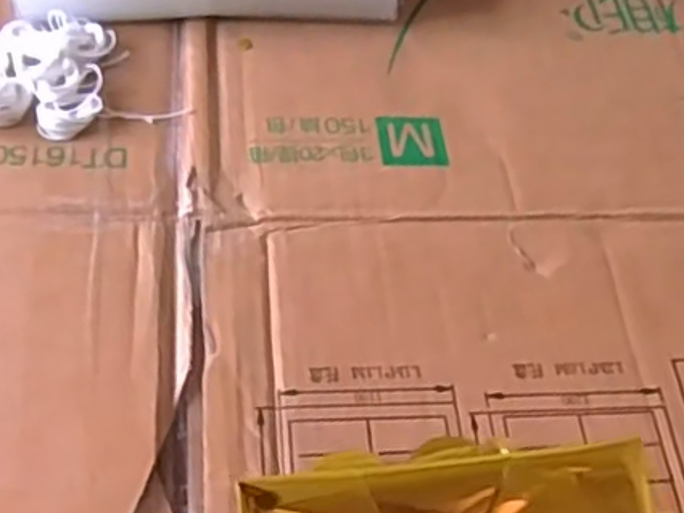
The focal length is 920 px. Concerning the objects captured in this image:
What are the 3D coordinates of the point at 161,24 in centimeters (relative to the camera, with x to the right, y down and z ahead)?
(-9.8, -12.6, 49.8)

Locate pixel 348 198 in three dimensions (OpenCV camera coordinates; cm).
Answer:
(0.3, -2.7, 43.8)

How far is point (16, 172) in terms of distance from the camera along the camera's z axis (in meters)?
0.43

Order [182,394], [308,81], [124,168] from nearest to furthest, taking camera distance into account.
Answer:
[182,394] < [124,168] < [308,81]

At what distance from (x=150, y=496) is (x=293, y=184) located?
6.47 inches

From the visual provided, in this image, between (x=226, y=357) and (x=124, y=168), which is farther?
(x=124, y=168)

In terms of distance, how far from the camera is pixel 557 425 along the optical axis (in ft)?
1.27

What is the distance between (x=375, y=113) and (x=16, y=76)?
0.594 feet

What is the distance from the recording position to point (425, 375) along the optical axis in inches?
15.40

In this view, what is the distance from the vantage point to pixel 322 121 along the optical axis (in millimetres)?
466

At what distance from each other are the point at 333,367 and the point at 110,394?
0.09 meters

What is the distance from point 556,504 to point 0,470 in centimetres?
20.4

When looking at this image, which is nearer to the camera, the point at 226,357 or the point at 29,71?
the point at 226,357

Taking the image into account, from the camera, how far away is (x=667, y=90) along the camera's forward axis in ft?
1.68

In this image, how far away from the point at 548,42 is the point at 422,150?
0.387ft

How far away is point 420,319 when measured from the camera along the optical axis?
40.6cm

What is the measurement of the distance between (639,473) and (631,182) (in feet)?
0.64

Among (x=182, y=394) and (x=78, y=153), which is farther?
(x=78, y=153)

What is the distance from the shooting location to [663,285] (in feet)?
1.42

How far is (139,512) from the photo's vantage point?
34.4cm

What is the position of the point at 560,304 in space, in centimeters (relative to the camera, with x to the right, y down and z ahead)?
(9.8, 2.2, 41.9)

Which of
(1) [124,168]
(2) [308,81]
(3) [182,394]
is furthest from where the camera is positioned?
(2) [308,81]

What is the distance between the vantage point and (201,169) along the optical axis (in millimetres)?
440
